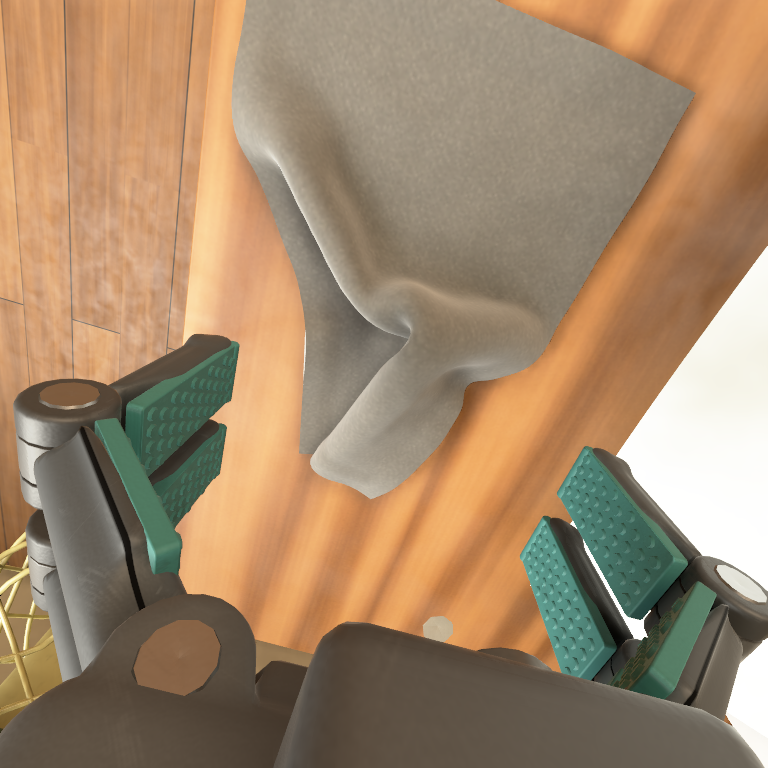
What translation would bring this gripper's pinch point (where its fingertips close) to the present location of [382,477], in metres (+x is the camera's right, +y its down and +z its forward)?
(-0.004, 0.028, 0.092)

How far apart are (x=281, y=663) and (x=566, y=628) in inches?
3.83

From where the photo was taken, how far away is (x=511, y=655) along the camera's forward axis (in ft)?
0.100

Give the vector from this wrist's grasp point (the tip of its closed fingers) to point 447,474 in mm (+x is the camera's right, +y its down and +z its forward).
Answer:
(36, 30, 109)

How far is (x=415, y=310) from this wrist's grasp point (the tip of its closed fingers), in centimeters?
6.1

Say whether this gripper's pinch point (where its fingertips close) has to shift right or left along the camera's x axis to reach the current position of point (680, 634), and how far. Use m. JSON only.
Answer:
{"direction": "right", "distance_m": 0.047}

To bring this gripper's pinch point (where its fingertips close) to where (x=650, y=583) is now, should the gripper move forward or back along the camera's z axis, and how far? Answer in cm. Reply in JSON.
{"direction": "back", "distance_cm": 4.4}

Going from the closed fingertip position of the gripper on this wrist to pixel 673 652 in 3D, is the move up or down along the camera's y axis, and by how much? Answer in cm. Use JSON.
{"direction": "down", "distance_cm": 1.7}

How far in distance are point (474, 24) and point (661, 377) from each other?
18.5 cm

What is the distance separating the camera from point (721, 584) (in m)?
0.080

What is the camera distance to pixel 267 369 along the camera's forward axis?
22.2 cm

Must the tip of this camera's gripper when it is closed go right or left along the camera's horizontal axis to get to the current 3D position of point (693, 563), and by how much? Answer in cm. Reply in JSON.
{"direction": "right", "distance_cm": 6.4}

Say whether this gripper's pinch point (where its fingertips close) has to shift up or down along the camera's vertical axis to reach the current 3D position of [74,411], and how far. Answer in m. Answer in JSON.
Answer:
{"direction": "up", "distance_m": 0.020}

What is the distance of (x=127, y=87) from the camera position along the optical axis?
0.787 metres

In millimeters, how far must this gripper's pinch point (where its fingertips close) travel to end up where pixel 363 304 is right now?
71

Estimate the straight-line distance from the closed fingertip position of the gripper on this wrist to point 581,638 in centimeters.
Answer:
7.1

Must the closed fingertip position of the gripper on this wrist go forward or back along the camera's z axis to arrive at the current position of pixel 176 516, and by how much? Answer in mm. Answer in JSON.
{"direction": "back", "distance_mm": 23}

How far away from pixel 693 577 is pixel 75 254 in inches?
47.28

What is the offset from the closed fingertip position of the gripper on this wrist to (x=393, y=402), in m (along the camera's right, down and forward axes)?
(0.001, -0.017, 0.043)

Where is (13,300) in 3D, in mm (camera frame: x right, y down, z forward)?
(-916, -206, 979)
